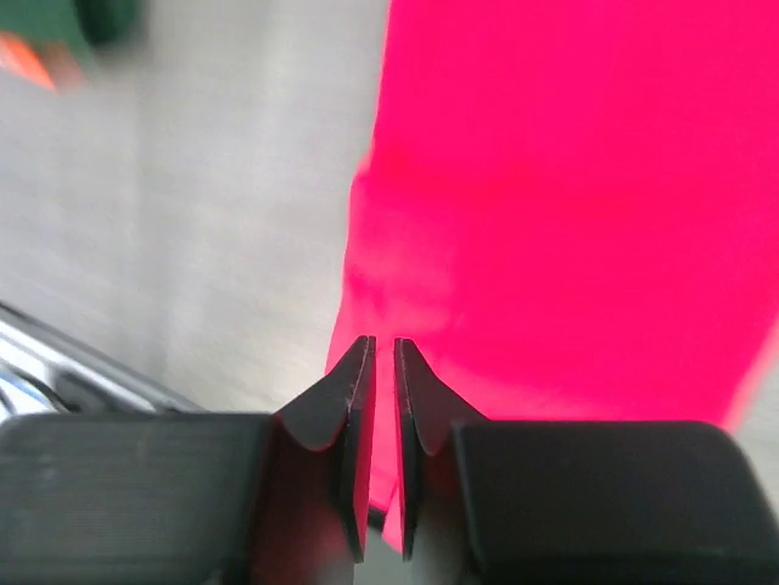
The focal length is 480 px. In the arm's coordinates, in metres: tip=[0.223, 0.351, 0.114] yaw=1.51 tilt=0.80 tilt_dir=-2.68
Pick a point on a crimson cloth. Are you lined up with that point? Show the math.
Crimson cloth: pixel (564, 206)
Where the gripper would land, going straight down: (478, 291)
Offset right in the image ≈ 0.037 m
Offset up in the image ≈ 0.042 m
Image right, in the arm's axes = (cos(yaw), sin(yaw)) = (cos(1.51), sin(1.51)) = (0.061, 0.998)
Image up, in the arm's axes = (-sin(yaw), cos(yaw)) = (-0.998, 0.061)
Move = offset right × image right + offset up × image up = 0.037 × (0.061, 0.998) + 0.042 × (-0.998, 0.061) = (-0.040, 0.039) m
Target = tip + move = (0.223, 0.351) + (-0.040, 0.039) = (0.183, 0.390) m
Length of the move = √((-0.040)² + 0.039²) = 0.056 m
Lined up (within 0.02 m)? 0.056 ≥ 0.02, so no
